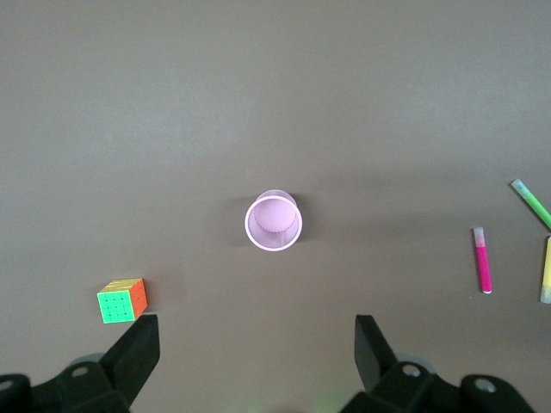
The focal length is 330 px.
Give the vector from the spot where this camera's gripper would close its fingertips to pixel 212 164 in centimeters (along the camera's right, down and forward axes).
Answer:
(-11.0, -14.5, 44.5)

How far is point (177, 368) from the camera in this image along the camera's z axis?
68.9 centimetres

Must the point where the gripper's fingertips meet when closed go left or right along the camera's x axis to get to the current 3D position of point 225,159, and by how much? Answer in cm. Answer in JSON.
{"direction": "left", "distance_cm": 8.6}

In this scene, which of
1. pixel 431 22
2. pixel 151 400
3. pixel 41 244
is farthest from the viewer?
pixel 151 400

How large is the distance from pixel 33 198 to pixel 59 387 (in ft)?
2.173

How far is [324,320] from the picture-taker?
2.176ft

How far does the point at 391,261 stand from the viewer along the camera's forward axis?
63.8cm

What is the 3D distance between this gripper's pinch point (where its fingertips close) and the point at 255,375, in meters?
0.597

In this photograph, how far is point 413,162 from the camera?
60.3 cm

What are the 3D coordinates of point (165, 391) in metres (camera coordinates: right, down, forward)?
(-0.238, 0.385, 0.700)

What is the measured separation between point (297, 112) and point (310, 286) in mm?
328

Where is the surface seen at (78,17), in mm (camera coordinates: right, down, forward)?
(-340, -329, 565)

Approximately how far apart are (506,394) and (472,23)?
0.647 metres

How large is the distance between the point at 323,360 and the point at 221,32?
2.131 ft

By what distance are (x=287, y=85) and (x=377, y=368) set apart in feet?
1.771

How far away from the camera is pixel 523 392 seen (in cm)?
68.7

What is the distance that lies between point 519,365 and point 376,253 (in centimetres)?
38.7

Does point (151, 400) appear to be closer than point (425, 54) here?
No

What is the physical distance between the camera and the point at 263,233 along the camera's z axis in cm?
60.0

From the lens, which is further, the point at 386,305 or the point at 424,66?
the point at 386,305

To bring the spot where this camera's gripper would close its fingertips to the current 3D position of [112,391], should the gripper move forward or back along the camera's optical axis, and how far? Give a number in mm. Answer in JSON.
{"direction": "back", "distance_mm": 71}

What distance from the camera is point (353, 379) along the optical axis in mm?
687

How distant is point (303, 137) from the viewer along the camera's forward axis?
598mm

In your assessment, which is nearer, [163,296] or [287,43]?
[287,43]

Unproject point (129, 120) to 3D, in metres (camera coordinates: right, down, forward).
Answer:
(-0.267, -0.162, 0.596)

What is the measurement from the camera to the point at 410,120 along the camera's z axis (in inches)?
23.19

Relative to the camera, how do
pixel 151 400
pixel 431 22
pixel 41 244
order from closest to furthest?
1. pixel 431 22
2. pixel 41 244
3. pixel 151 400
